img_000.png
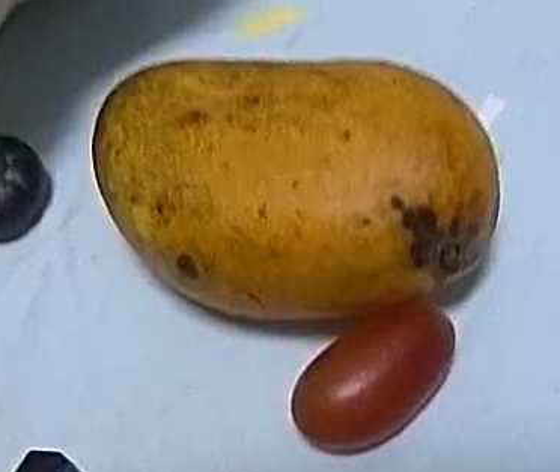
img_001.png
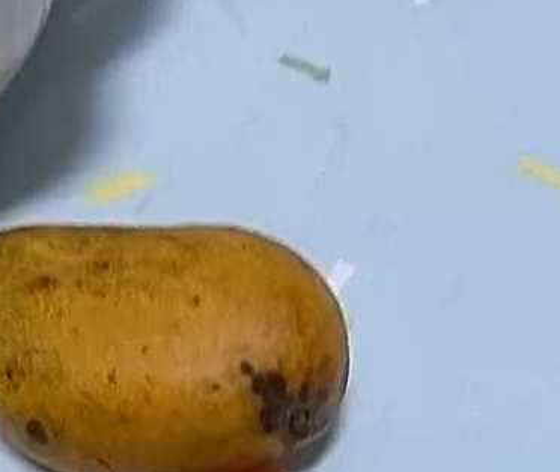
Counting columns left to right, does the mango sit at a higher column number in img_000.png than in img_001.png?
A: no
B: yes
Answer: B
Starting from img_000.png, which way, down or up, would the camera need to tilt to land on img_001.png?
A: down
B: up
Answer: B
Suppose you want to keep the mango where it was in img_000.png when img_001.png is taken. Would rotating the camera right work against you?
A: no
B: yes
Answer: B
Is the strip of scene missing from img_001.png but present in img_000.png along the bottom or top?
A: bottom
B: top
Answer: A
